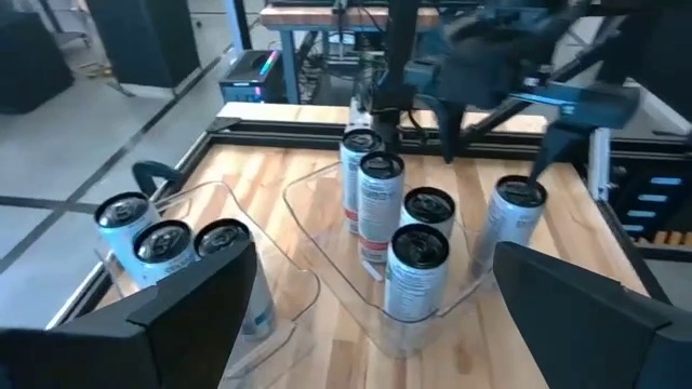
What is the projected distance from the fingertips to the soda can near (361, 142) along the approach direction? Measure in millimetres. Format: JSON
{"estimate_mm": 359}
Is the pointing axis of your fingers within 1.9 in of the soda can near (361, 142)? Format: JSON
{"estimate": true}
